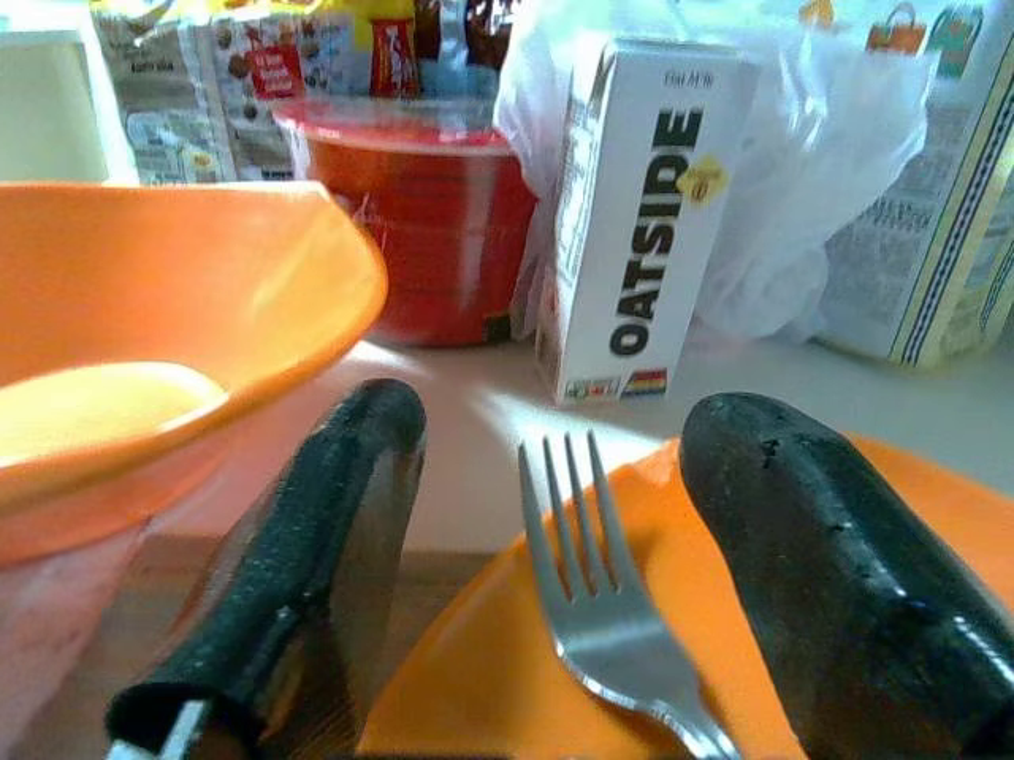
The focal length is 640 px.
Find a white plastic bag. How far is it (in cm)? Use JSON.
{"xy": [835, 125], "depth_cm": 19.4}
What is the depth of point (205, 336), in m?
0.224
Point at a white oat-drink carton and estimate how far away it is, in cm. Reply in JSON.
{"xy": [656, 110], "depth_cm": 18.1}
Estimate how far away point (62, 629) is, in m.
0.139
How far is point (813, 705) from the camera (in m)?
0.070
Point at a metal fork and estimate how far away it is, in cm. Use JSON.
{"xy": [613, 642], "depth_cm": 13.4}
